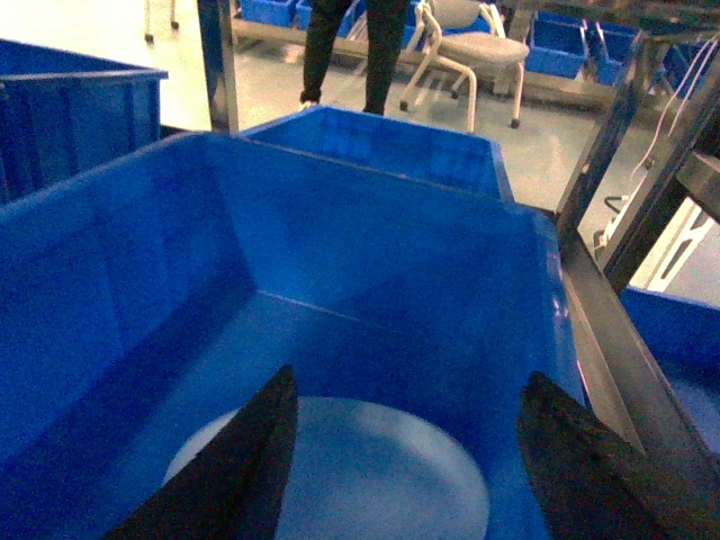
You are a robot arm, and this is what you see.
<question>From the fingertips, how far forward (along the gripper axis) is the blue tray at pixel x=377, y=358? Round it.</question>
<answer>Roughly 10in.</answer>
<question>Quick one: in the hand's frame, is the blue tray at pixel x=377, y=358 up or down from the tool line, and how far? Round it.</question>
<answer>Down 8in.</answer>
